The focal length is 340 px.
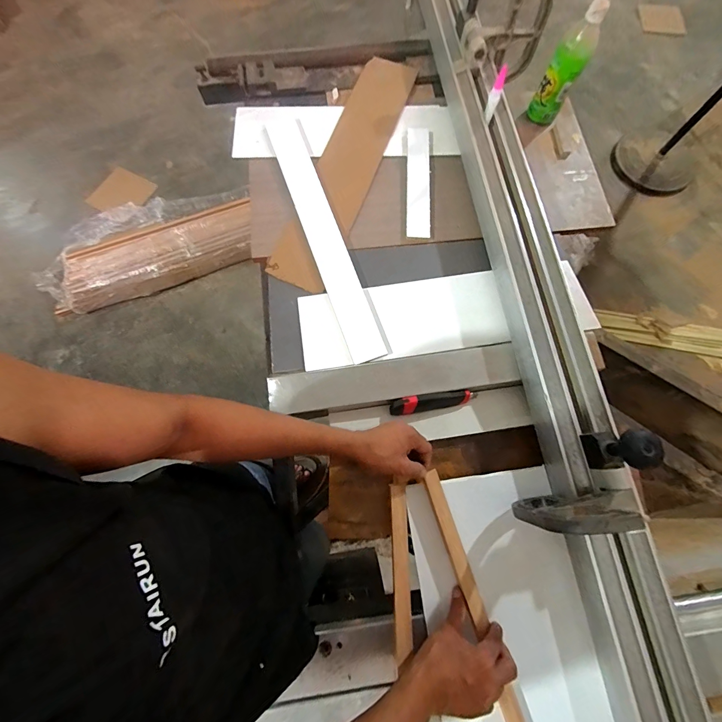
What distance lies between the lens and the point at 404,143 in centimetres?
75.2

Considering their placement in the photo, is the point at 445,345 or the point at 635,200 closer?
the point at 445,345

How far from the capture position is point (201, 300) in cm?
151.7

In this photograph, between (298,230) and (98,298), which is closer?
(298,230)

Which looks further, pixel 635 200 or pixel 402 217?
pixel 635 200

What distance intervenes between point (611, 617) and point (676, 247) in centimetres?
186.0

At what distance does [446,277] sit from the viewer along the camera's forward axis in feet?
2.159

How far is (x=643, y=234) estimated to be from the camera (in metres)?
1.611

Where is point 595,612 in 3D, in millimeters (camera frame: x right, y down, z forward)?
(356, 383, 516)

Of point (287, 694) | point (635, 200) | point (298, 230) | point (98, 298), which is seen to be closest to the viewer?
point (287, 694)

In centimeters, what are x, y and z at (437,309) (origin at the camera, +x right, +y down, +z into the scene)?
(14.5, -9.7, 64.4)

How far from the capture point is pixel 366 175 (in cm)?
73.6

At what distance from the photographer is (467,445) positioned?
59.3 cm

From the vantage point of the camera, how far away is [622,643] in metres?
0.437

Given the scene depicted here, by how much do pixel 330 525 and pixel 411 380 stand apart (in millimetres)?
275

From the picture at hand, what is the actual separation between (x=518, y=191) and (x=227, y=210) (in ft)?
4.357

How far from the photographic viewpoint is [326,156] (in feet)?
2.455

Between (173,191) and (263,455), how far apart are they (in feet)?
5.915

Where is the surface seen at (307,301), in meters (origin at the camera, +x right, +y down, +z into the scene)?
(-0.102, -0.114, 0.653)

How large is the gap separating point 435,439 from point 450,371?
121mm

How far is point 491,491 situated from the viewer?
1.753 feet

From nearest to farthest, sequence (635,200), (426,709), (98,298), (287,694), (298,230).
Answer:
(426,709) < (287,694) < (298,230) < (98,298) < (635,200)

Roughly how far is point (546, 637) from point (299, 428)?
0.465m
